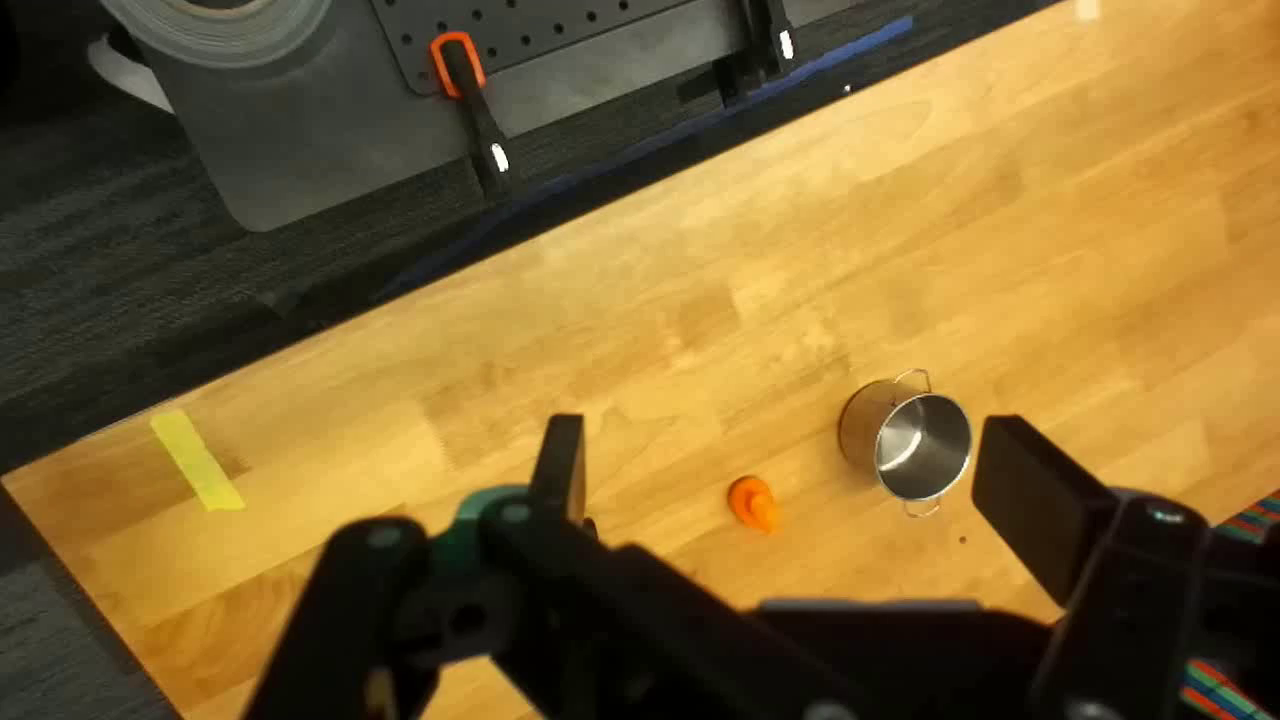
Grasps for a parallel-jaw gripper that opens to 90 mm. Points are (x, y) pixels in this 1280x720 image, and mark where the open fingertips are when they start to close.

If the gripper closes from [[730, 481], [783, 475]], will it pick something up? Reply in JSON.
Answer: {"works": false, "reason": "slips"}

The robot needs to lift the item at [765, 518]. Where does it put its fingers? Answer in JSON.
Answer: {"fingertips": [[730, 508], [782, 502]]}

